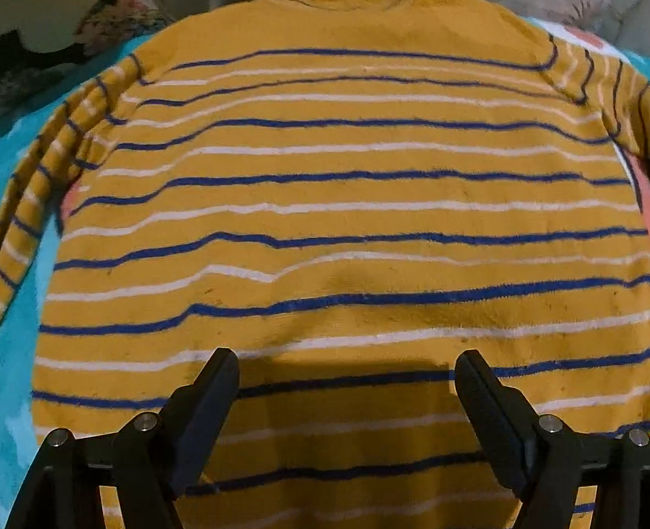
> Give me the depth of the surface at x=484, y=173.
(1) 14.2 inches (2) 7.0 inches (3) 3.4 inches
2
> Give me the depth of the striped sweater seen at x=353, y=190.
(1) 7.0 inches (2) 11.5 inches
1
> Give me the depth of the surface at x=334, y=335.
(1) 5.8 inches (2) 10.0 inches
1
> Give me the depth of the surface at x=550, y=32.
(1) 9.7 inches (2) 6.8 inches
1
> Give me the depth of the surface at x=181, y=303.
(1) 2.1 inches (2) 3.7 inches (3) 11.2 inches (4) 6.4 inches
4
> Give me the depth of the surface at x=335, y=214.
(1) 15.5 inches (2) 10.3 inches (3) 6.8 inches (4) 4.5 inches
3
